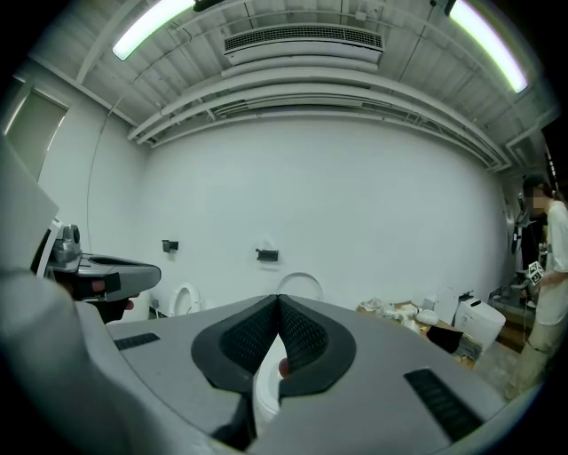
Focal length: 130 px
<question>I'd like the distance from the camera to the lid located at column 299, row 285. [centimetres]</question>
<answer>90.2</answer>
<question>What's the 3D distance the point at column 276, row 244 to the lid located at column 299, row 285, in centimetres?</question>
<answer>37.7</answer>
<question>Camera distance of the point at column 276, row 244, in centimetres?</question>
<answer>110.7</answer>
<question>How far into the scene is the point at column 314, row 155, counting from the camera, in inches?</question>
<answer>44.0</answer>
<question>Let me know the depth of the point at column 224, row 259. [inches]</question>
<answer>45.9</answer>
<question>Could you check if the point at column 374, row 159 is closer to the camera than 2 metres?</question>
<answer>Yes</answer>
